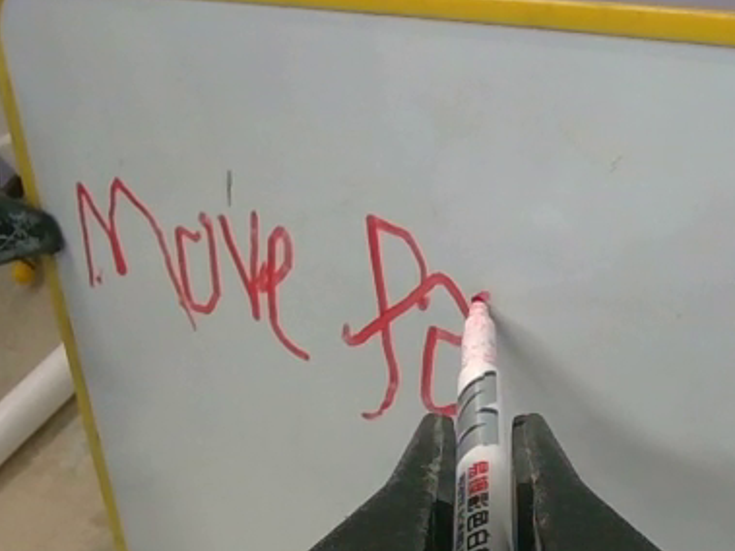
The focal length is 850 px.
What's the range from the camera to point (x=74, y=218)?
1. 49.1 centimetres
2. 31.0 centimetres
2
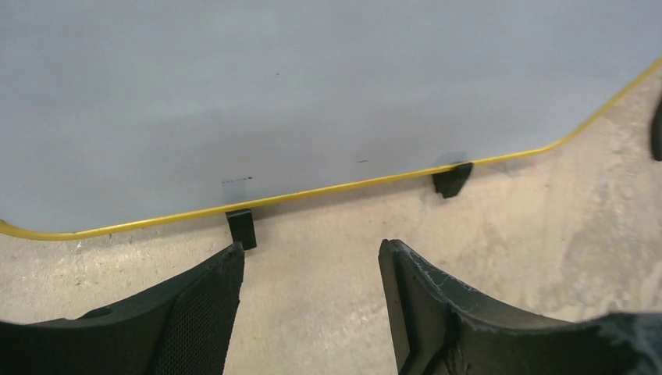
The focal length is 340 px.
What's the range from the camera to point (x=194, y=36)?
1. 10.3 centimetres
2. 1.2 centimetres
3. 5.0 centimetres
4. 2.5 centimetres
1
